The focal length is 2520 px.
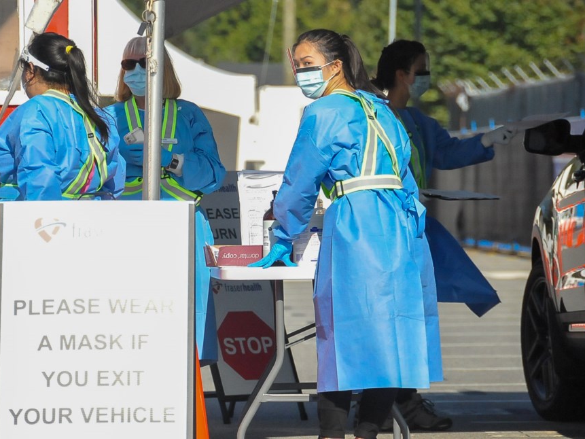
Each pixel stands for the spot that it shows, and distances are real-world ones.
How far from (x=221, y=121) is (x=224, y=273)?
66.7ft

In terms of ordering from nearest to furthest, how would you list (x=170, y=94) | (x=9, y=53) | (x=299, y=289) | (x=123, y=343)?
(x=123, y=343), (x=170, y=94), (x=9, y=53), (x=299, y=289)

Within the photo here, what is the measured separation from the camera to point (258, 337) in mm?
14149

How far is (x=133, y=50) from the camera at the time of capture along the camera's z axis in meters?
12.0

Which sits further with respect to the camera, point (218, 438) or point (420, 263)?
point (218, 438)

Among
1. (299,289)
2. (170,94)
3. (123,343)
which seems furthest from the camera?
(299,289)

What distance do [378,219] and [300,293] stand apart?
26.2 meters

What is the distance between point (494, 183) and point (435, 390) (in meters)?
32.2

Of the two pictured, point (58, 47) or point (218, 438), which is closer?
point (58, 47)

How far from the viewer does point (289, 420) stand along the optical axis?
14.9m

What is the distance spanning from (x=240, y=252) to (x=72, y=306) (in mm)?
1528

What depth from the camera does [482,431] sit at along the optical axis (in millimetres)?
13793

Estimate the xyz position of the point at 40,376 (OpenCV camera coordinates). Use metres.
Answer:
(-0.95, 0.59, 9.43)

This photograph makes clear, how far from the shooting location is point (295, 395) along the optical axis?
11320 millimetres

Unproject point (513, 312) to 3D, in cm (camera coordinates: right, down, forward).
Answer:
(267, 113, 3037)

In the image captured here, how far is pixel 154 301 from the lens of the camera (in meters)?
9.64

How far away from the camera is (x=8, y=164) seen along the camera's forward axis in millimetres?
10856

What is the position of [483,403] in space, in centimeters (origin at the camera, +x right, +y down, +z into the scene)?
(124, 119, 1629)

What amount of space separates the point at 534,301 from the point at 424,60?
1732 mm

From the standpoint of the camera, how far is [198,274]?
39.1ft

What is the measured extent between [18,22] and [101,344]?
5417mm

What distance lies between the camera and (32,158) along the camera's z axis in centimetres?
1052

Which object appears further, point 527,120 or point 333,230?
point 527,120
